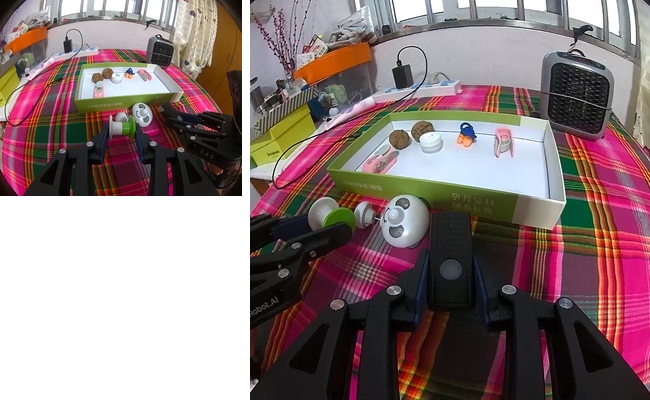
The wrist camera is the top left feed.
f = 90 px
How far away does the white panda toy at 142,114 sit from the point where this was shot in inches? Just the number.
6.0
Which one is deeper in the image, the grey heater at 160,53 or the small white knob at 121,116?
grey heater
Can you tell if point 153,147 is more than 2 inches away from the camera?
yes
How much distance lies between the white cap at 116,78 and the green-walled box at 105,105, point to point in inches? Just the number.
3.6
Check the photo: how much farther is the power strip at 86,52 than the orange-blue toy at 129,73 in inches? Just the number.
4.5
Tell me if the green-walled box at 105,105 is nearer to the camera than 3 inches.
no
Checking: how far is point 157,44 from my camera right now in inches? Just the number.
11.0
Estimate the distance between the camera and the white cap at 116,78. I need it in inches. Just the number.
8.9
